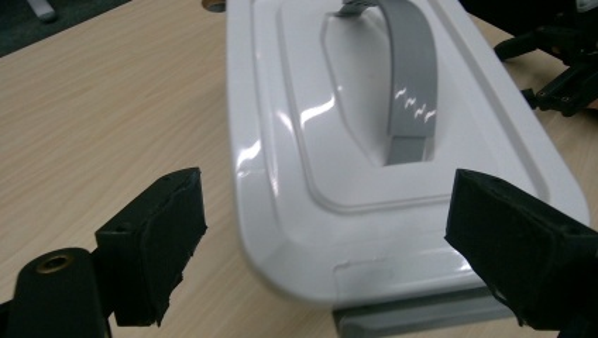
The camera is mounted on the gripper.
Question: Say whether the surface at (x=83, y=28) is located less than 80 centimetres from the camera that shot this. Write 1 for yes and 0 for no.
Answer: 1

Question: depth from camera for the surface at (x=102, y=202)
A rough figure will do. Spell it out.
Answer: Twenty-seven centimetres

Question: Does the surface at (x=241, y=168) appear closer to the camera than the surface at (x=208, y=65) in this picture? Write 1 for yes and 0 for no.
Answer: 1

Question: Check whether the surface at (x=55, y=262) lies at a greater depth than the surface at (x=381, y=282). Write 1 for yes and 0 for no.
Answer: 0

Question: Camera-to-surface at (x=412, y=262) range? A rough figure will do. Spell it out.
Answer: Fourteen centimetres

